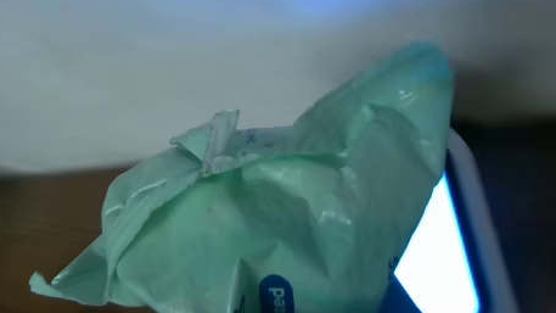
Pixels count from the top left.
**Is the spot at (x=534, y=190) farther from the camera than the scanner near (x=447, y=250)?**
Yes

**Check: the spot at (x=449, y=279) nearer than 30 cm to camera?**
Yes

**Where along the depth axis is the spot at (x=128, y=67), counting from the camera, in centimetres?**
About 23.5 cm.

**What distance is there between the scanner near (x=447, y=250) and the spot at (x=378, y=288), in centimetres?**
About 10.8 cm apart.

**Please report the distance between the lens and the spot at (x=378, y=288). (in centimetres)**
Around 6.9 cm.

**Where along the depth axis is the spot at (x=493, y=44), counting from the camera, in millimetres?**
Around 184 mm.

